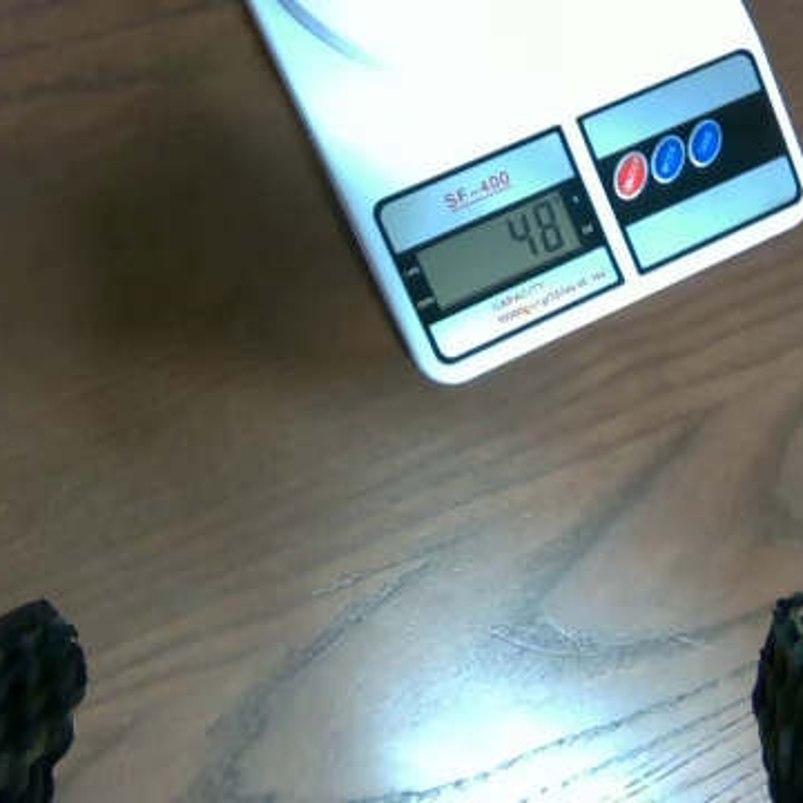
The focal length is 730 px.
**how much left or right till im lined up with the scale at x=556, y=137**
4.2 centimetres to the right

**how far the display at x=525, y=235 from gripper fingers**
approx. 16.5 centimetres

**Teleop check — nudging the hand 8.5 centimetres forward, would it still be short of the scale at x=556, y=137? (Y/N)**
Y

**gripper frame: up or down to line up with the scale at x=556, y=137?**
up

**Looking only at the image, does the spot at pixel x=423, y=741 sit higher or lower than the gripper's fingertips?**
lower

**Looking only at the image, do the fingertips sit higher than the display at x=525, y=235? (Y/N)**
N

